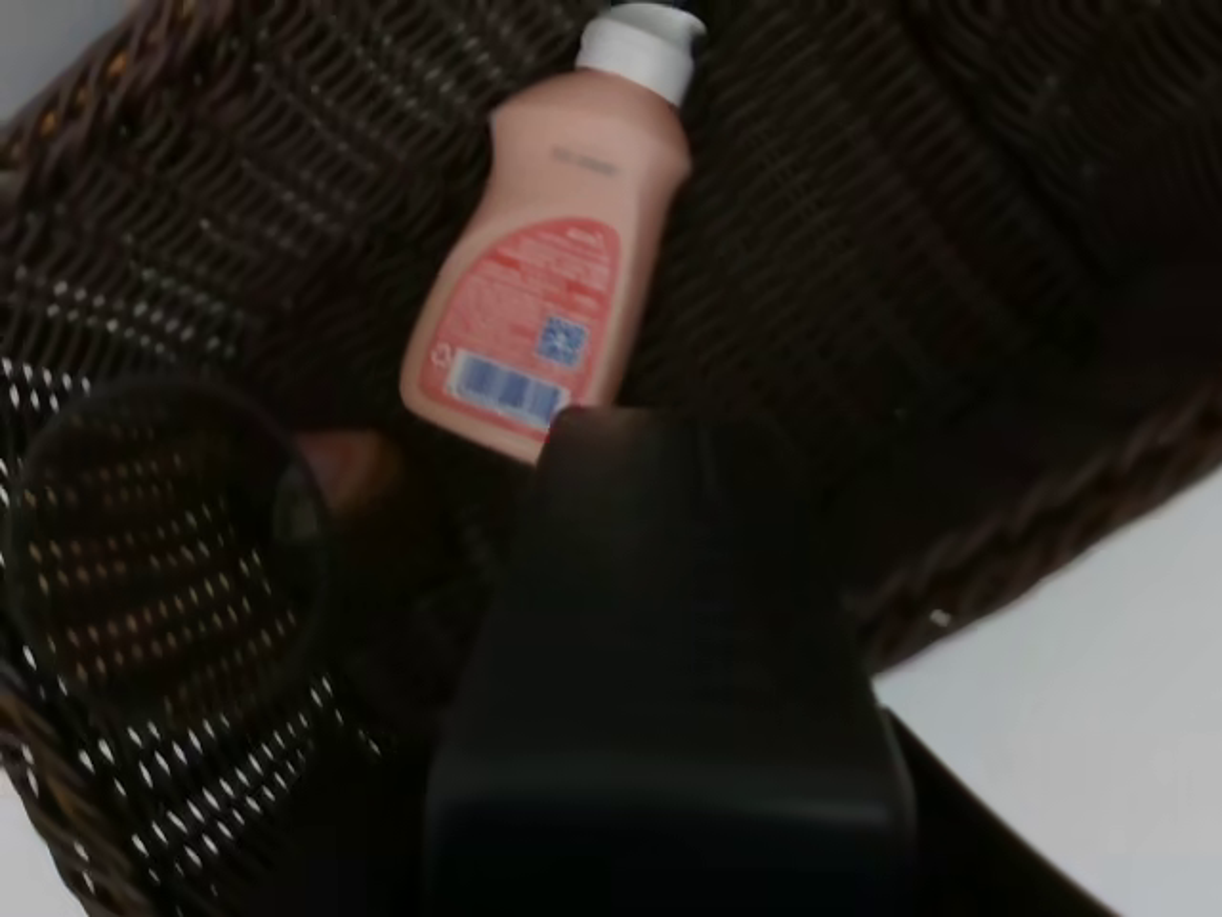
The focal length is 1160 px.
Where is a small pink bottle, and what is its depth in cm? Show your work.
Location: (554, 306)
Opposite edges: (483, 192), (656, 257)
Size in the image = sqrt((656 - 483)**2 + (257 - 192)**2) = 185 px
Real size ~ 4.6 cm
Depth = focal length * real size / size in the image = 1160 * 4.6 / 185 = 28.8 cm
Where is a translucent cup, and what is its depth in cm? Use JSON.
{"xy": [165, 537], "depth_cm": 31.0}
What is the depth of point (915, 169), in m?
0.291
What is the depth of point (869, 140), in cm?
29.4
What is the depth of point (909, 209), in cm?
29.3
